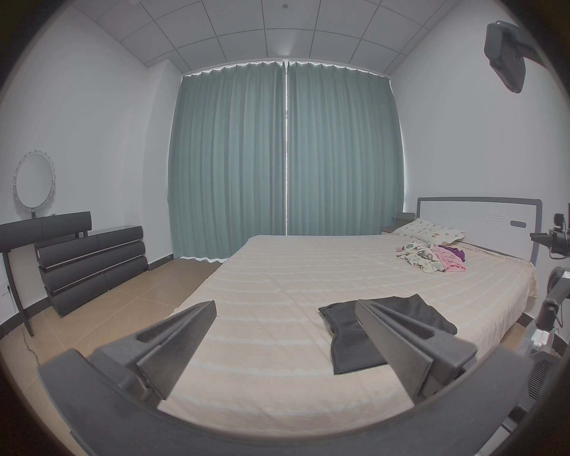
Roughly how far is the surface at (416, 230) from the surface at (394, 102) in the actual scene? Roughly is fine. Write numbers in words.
Seven feet.

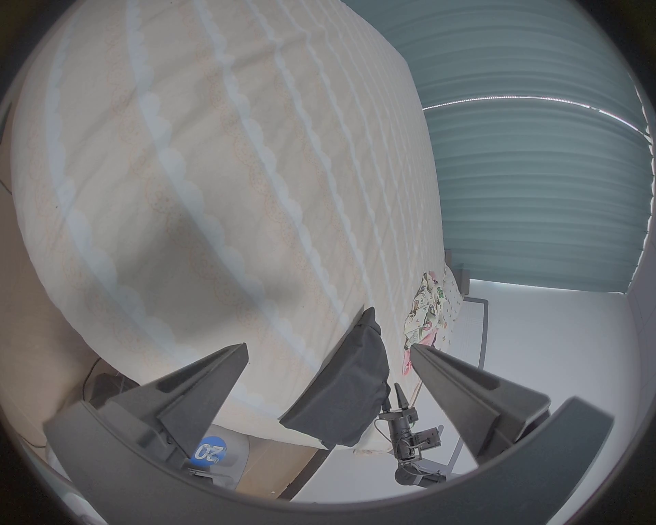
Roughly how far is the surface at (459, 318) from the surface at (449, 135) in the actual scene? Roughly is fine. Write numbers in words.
Five feet.

